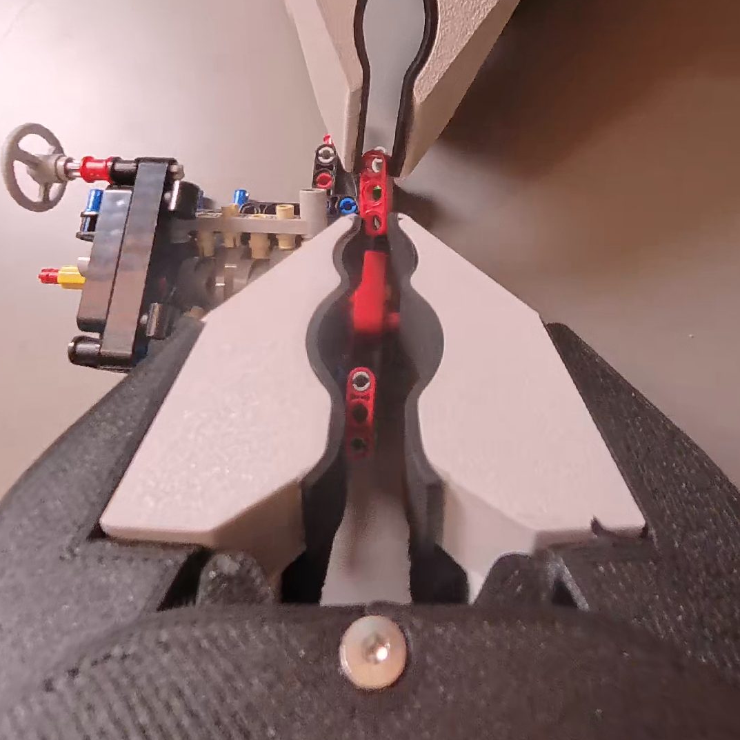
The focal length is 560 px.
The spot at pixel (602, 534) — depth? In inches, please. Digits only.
2.7

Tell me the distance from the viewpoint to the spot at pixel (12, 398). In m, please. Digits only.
0.189

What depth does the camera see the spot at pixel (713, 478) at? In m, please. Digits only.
0.073

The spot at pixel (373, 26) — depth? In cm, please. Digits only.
18.3

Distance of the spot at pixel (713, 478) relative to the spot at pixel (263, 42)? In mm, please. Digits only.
194

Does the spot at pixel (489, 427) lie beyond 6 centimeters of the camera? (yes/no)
Yes

